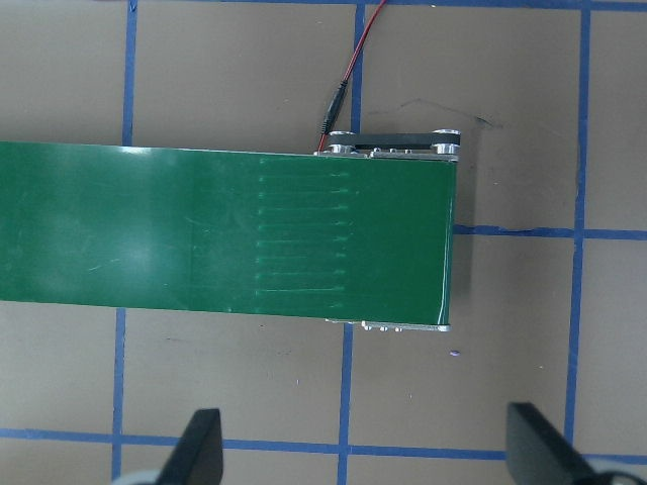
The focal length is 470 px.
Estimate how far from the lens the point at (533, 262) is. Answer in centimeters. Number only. 49
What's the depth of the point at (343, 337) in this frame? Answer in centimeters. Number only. 50
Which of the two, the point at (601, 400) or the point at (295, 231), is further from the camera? point at (601, 400)
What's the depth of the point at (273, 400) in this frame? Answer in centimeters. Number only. 50
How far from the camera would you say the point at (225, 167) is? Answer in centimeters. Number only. 43
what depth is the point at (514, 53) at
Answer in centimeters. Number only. 49
